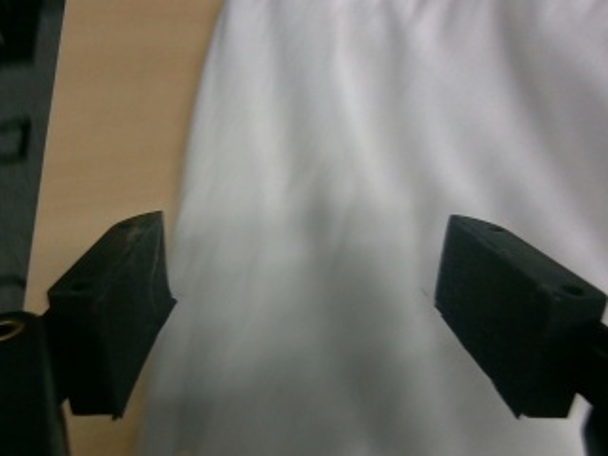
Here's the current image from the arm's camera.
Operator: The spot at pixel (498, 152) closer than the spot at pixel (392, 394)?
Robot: no
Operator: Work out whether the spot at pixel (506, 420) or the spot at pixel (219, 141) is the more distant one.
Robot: the spot at pixel (219, 141)
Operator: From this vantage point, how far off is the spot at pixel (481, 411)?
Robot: approximately 12.7 cm
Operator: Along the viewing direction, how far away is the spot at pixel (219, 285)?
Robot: approximately 14.3 cm
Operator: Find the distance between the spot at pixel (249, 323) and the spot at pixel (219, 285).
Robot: approximately 1.7 cm
